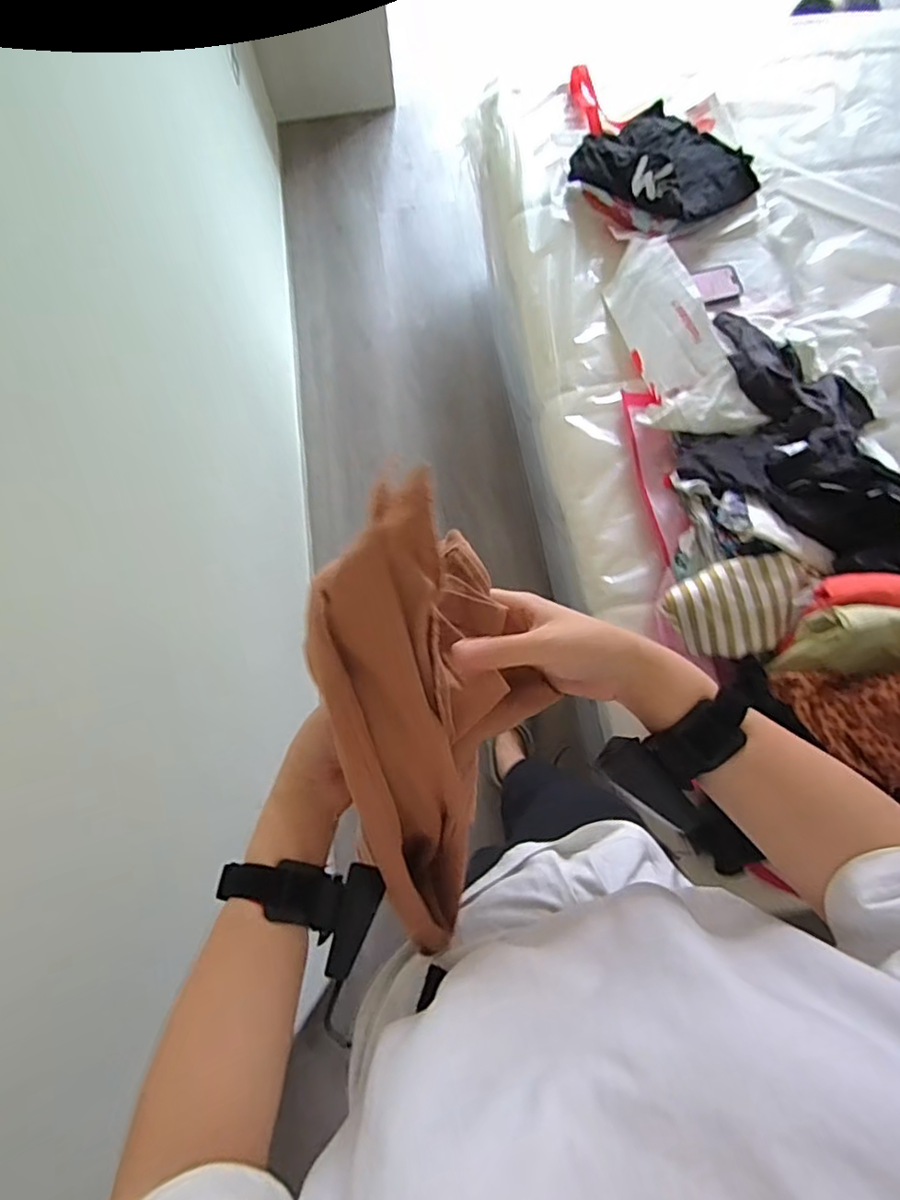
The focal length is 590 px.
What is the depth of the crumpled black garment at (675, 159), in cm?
118.7
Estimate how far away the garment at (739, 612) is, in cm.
85.4
